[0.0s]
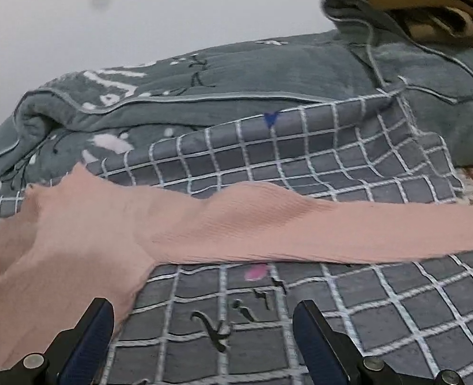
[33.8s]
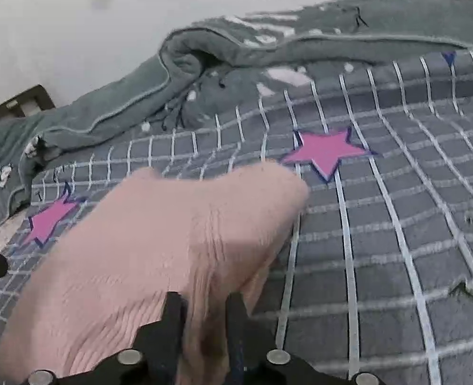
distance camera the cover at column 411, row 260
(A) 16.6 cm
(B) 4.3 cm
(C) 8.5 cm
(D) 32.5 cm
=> (A)
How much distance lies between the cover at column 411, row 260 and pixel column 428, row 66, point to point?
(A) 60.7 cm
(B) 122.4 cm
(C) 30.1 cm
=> (C)
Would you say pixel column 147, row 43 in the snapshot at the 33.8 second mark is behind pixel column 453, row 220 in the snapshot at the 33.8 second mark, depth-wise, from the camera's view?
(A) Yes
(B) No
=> (A)
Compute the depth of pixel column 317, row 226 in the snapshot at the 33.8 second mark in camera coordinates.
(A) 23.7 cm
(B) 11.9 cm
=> (A)
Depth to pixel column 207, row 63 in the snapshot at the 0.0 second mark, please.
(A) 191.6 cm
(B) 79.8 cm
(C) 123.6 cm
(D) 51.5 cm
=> (D)
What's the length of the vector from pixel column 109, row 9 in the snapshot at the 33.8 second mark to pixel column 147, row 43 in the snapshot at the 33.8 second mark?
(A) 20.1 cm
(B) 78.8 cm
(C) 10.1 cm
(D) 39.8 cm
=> (A)
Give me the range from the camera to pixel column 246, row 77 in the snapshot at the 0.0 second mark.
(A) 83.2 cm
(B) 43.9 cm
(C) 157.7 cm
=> (B)
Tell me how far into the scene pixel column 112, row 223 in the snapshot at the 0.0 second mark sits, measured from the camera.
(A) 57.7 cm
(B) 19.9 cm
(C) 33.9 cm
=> (C)
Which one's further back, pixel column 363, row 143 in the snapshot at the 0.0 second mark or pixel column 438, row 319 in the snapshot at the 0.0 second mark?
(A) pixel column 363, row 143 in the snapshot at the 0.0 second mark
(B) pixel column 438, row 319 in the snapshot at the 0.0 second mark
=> (A)
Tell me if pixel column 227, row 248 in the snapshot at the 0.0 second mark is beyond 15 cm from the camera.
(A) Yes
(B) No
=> (A)
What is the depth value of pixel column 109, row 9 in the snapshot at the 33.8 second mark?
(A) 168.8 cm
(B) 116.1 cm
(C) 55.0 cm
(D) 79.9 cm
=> (D)
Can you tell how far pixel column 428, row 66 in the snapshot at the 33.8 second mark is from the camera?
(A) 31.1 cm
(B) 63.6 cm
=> (A)
